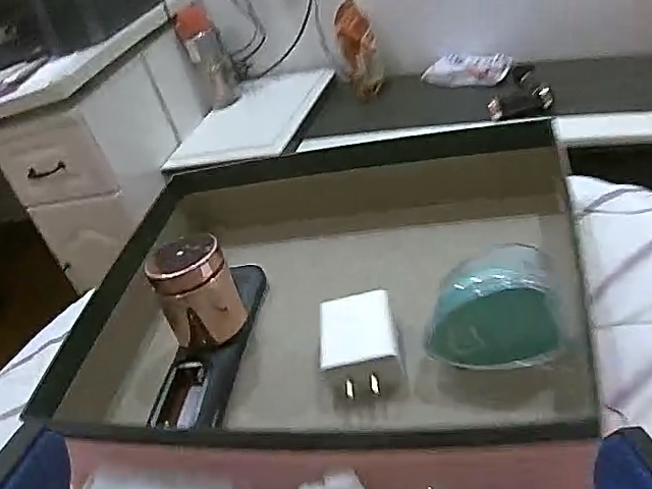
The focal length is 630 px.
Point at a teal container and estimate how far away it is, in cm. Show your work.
Position in the image: (494, 318)
Opposite edges: (431, 314), (558, 300)
Span in the image = √((558 − 431)² + (314 − 300)²) = 128 px
True span ≈ 6.1 cm
Distance = focal length × true span ÷ span in the image = 630 × 6.1 ÷ 128 = 30.0 cm
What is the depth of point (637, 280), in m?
0.324
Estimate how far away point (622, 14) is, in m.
1.209
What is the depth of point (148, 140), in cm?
132.1
